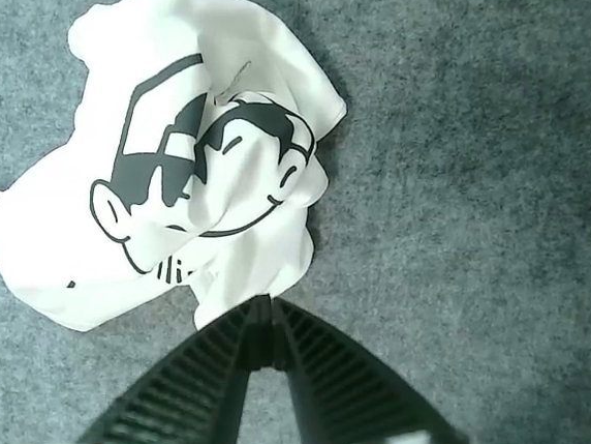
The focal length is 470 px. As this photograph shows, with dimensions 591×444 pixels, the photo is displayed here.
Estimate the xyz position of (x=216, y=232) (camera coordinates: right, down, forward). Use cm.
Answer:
(-3.6, 0.5, 21.2)

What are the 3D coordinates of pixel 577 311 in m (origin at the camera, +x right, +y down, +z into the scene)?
(0.143, 0.045, 0.236)

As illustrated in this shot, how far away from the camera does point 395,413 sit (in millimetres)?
81

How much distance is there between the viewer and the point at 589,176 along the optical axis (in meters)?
0.23

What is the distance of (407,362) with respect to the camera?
25.1 centimetres

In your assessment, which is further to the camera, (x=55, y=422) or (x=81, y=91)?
(x=55, y=422)

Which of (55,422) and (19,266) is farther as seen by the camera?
(55,422)

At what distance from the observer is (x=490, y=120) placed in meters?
0.23

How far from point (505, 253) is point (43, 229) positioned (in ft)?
0.74

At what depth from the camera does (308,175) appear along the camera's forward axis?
0.21 m

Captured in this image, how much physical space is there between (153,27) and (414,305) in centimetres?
18.0

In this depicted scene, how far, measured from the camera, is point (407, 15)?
231mm

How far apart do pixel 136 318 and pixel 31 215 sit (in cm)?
8.5

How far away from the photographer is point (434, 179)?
23.9cm

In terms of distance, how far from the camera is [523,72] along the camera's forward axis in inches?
8.94

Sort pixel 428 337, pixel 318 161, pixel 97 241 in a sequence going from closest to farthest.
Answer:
1. pixel 97 241
2. pixel 318 161
3. pixel 428 337

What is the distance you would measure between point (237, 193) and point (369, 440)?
0.13 meters

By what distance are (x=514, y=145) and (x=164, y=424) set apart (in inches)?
8.35

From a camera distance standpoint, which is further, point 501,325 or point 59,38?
point 59,38

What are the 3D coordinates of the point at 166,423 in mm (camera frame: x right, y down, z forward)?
(-23, 35, 82)

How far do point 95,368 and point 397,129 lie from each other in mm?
226

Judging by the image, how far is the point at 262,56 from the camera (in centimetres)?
22.3

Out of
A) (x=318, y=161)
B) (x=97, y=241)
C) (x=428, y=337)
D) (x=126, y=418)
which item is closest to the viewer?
(x=126, y=418)
